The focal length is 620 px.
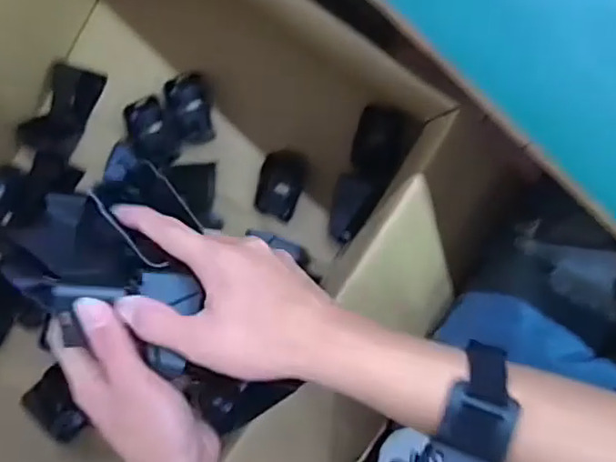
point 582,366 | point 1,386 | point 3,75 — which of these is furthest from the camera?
point 1,386

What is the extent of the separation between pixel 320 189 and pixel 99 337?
34.6 centimetres

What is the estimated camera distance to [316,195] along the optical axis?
0.654m

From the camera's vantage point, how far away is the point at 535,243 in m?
0.460

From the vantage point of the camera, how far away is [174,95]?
0.625 metres

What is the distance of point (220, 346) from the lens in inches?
13.52

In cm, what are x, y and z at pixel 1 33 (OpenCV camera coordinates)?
(-25.3, -16.3, 50.8)

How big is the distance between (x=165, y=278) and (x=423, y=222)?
18.9 centimetres

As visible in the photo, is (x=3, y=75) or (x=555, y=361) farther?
(x=3, y=75)

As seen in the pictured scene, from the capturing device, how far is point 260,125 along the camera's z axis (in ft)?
2.120

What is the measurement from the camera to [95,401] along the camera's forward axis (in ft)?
1.181

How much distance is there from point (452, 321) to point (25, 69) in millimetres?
454

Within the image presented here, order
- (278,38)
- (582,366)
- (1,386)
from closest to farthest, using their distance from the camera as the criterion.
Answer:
(582,366) → (278,38) → (1,386)

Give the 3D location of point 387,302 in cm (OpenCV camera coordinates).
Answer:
(6.0, 5.4, 46.6)

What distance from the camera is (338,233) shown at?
59.8 cm

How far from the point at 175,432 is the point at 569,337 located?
281 millimetres

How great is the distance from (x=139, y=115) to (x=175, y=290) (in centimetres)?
31.8

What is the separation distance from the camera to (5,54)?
535mm

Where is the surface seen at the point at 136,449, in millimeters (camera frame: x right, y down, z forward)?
(-98, 124, 351)

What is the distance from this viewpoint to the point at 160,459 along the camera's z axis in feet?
1.159

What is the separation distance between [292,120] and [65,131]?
0.768ft

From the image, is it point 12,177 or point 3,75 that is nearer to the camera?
point 3,75

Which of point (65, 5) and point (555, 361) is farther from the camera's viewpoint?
point (65, 5)
